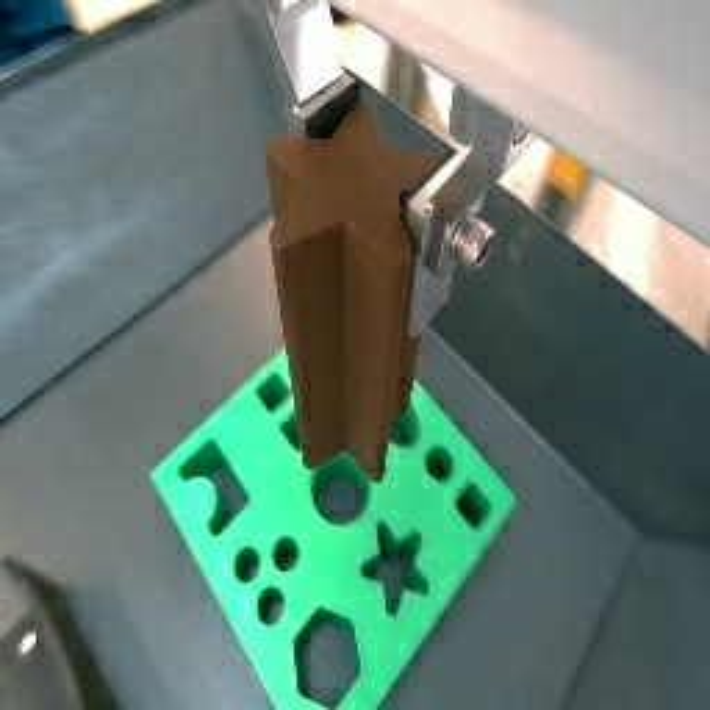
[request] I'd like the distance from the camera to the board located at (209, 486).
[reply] The board located at (209, 486) sits about 384 millimetres away.
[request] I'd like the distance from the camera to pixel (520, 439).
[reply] Pixel (520, 439) sits about 470 millimetres away.
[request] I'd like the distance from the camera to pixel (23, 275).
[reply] Pixel (23, 275) sits about 466 millimetres away.
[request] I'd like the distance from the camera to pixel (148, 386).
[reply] Pixel (148, 386) sits about 479 millimetres away.
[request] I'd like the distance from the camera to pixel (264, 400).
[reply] Pixel (264, 400) sits about 446 millimetres away.
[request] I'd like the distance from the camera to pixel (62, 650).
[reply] Pixel (62, 650) sits about 322 millimetres away.
